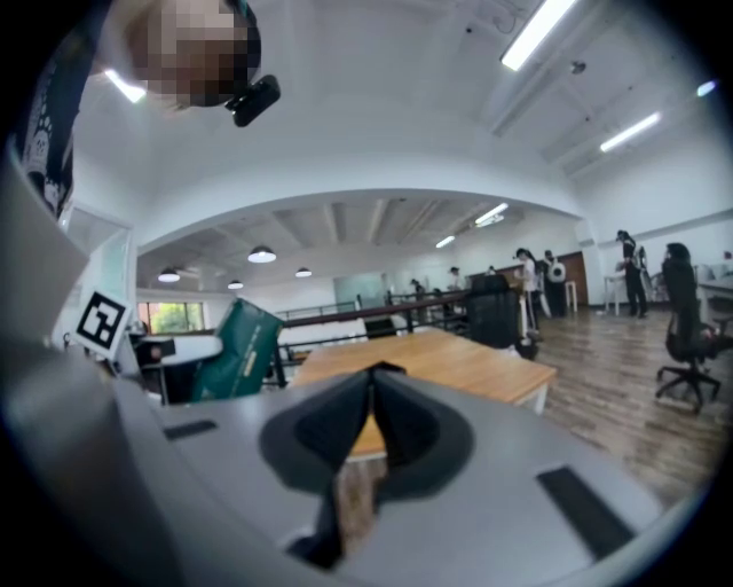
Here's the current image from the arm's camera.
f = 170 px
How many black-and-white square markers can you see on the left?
There is one black-and-white square marker.
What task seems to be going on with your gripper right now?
No clear task is under way; the gripper is closed and holding nothing, near a wooden tabletop.
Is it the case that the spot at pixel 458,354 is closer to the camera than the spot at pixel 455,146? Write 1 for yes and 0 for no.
1
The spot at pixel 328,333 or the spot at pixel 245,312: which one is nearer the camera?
The spot at pixel 245,312.
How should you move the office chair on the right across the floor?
Roll it gently on its wheels.
